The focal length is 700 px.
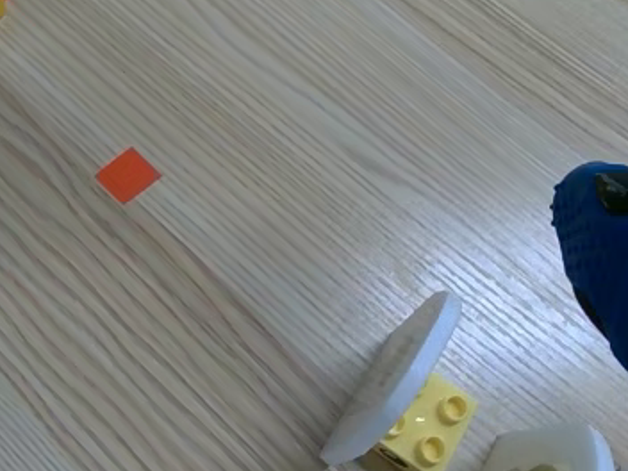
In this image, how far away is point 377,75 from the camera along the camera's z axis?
32.1cm

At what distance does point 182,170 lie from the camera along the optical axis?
0.295 m

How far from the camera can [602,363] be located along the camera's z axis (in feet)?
0.933

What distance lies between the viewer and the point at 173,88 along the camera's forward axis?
12.11 inches

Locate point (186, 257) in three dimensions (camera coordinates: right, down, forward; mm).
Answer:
(-51, 8, 283)

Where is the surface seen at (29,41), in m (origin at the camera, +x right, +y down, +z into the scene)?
(-0.127, -0.087, 0.308)

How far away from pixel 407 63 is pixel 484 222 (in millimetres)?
85

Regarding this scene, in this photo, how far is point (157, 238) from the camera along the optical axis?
11.17 inches

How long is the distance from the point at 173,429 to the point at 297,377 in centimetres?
4.8

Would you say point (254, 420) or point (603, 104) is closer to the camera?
point (254, 420)

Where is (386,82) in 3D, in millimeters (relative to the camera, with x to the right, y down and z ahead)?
(34, -71, 319)

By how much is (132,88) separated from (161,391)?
131 mm

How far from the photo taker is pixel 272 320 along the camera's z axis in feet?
0.910

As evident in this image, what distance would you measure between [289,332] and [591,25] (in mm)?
220

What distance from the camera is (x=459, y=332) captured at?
283 millimetres

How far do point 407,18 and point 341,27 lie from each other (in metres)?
0.034

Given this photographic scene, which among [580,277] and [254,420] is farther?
[254,420]

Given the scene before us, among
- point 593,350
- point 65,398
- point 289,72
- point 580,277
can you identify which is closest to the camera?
point 580,277

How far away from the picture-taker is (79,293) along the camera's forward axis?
273mm

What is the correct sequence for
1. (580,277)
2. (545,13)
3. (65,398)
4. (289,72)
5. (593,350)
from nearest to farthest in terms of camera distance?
(580,277)
(65,398)
(593,350)
(289,72)
(545,13)

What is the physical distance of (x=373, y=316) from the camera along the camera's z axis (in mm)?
282

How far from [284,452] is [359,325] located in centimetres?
5.5
